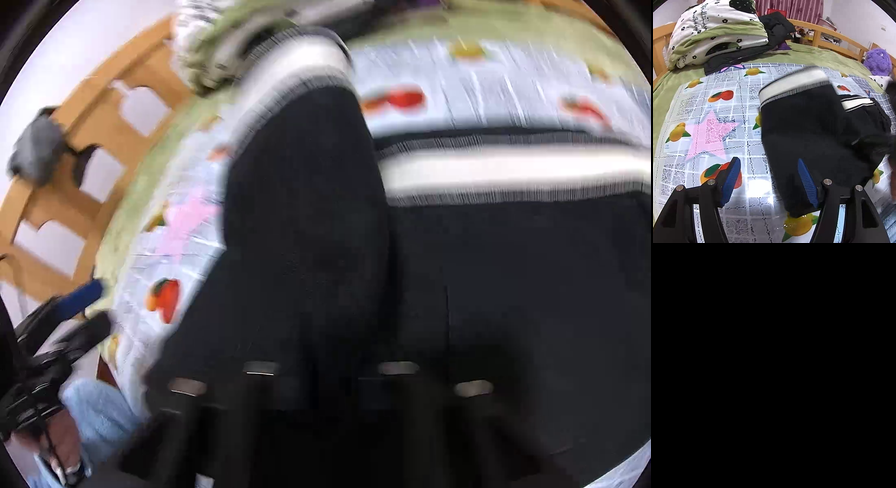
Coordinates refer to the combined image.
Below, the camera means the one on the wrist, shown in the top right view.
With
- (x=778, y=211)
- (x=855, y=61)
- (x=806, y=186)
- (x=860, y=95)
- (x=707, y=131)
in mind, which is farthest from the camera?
(x=855, y=61)

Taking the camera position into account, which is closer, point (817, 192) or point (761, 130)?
point (817, 192)

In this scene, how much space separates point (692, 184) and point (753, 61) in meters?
0.56

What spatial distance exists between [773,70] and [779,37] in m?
0.30

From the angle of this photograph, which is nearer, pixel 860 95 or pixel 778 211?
pixel 778 211

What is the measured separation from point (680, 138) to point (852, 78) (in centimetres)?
81.7

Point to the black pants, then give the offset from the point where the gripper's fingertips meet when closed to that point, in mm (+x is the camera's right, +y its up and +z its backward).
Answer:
(808, 134), offset (73, 19, -88)

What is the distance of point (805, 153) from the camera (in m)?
0.19

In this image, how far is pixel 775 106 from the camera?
23.6 cm

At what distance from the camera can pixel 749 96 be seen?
1.064 ft

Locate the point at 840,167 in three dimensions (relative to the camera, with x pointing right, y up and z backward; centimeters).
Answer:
(11.8, -7.7, -16.8)

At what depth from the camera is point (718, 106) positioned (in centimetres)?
29.5

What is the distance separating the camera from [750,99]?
318 millimetres

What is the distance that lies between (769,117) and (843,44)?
86.22 inches

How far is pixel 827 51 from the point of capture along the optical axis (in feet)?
2.79

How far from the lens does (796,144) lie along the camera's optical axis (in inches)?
8.04

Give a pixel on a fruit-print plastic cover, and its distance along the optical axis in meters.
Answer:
(700, 104), 0.293 meters

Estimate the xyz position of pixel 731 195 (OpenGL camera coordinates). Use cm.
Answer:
(-7.2, -12.5, -15.6)

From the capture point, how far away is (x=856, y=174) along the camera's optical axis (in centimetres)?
15.4
